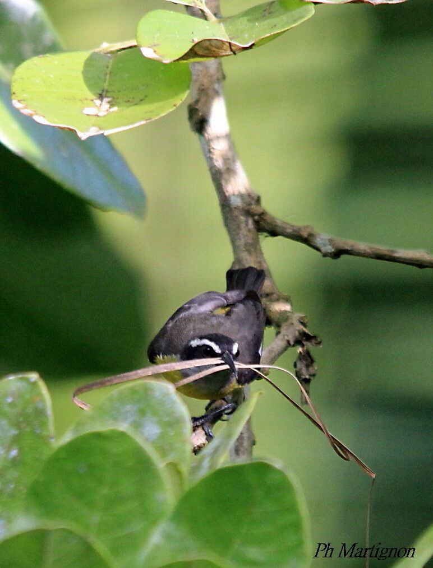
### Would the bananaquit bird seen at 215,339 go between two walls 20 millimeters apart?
No.

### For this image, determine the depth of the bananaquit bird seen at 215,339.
332 millimeters.

